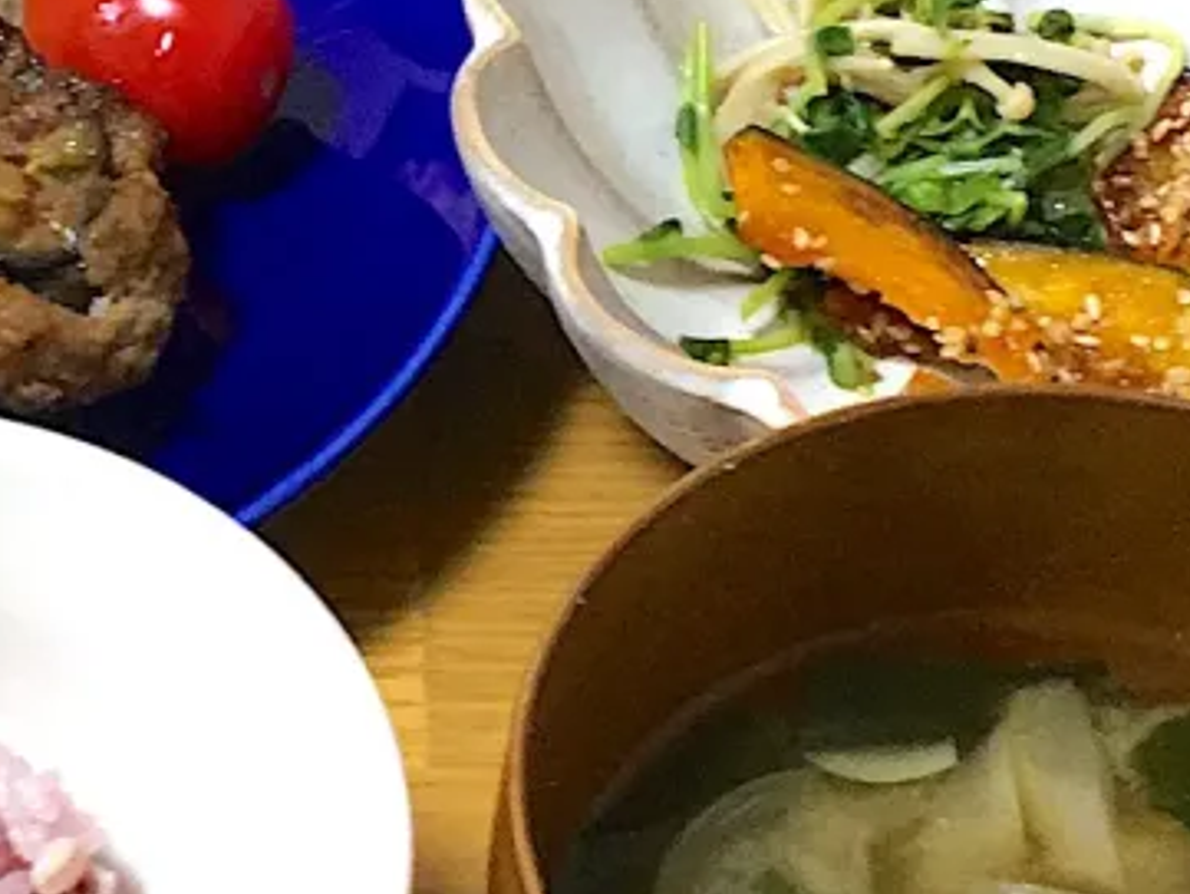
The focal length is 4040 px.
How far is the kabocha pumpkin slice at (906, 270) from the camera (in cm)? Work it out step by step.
Edges: (724, 173), (1045, 349)
Physical size ≈ 4.9 cm
Size in the image = √((1045 − 724)² + (349 − 173)²) = 366 px
Distance = focal length × physical size / size in the image = 4040 × 4.9 / 366 = 54.1 cm
